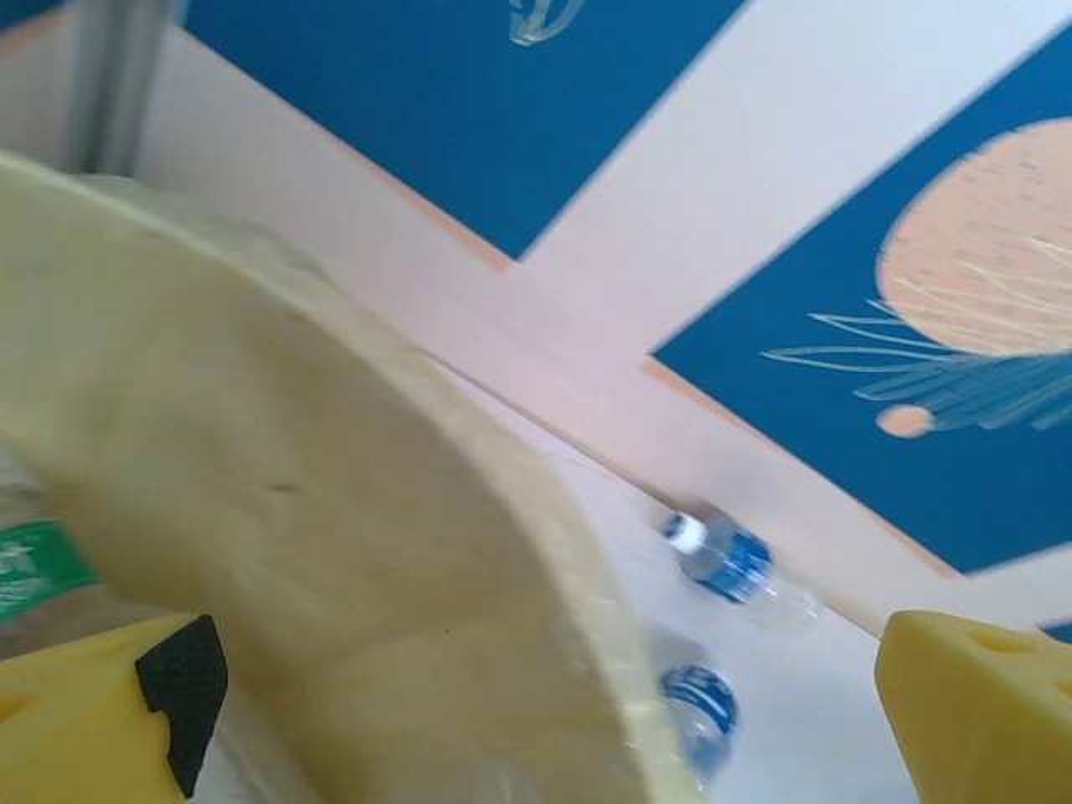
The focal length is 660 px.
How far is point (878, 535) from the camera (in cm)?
61.5
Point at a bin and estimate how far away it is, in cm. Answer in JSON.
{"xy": [258, 461], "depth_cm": 16.2}
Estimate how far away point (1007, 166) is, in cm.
36.2
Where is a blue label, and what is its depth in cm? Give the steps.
Pixel: (742, 573)
Endpoints: (720, 595), (762, 541)
Span in pixels = √((762 - 720)² + (595 - 541)²) = 68 px
Actual span ≈ 6.0 cm
Distance from the camera = focal length · actual span / span in pixels = 660 · 6.0 / 68 = 58.2 cm
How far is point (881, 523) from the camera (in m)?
0.602
